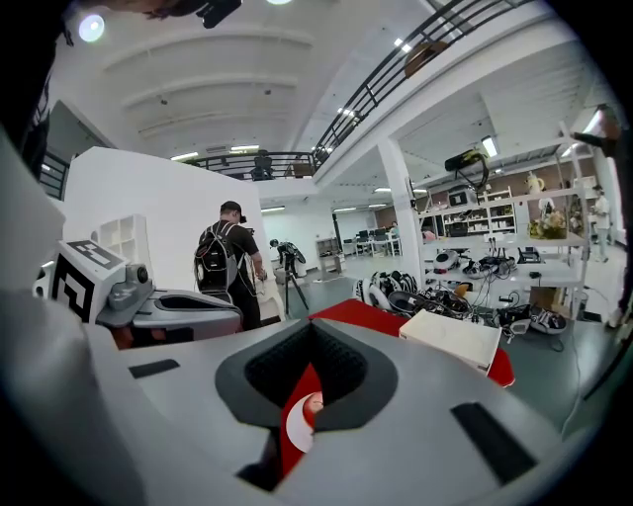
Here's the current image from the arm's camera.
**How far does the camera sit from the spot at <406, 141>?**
226.1 centimeters

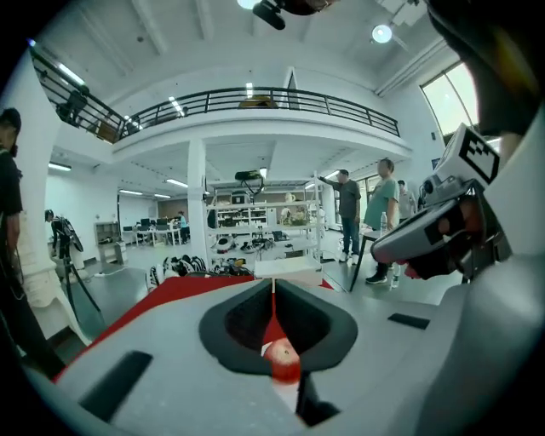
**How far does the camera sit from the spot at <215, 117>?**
180.5 centimeters

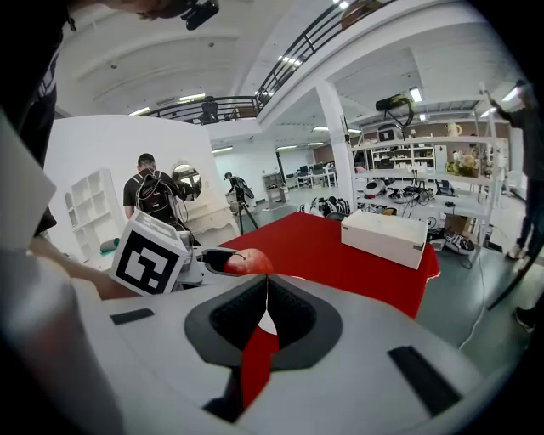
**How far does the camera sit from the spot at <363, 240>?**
32.0 centimeters

